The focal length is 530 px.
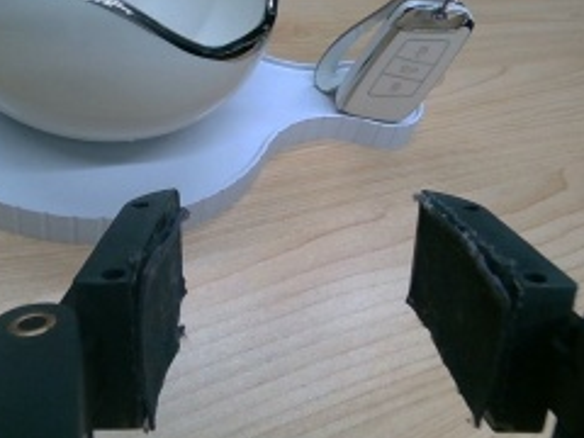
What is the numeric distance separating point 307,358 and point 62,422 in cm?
15.0

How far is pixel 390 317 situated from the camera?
8.56 inches

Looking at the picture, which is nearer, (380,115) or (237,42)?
(237,42)

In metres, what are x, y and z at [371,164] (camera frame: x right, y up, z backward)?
(0.040, 0.028, -0.278)

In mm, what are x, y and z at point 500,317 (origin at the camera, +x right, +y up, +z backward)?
(28, -13, -75)

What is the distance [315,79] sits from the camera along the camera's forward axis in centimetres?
29.2

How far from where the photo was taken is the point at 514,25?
45.1 cm

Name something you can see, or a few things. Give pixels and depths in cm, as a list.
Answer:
- key fob (402,59): 24.5 cm

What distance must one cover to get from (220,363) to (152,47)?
10.8 centimetres

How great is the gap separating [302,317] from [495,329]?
0.133 meters

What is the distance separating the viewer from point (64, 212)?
0.616 ft

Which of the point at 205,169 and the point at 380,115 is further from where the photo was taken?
the point at 380,115

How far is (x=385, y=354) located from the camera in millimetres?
206

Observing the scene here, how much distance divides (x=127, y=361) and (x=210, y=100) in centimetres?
13.9

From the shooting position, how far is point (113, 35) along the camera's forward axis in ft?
0.496

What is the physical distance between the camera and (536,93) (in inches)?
14.95

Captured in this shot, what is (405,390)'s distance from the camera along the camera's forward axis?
19.8cm

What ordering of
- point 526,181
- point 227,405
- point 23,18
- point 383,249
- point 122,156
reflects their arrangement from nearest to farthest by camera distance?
point 23,18 < point 227,405 < point 122,156 < point 383,249 < point 526,181
